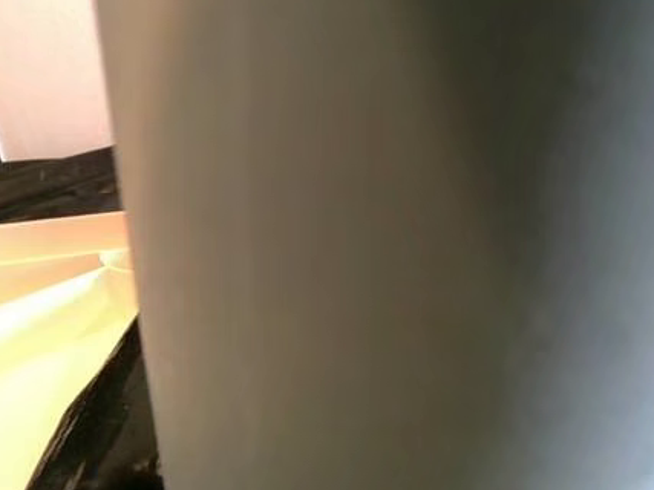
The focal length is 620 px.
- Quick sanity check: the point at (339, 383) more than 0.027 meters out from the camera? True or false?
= true
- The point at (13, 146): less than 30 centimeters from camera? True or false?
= false
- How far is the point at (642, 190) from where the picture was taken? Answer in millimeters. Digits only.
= 49
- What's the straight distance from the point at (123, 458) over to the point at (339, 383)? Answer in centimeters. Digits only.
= 2.4
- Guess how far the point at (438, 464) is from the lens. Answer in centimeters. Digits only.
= 5.8
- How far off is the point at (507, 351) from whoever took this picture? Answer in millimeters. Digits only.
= 53
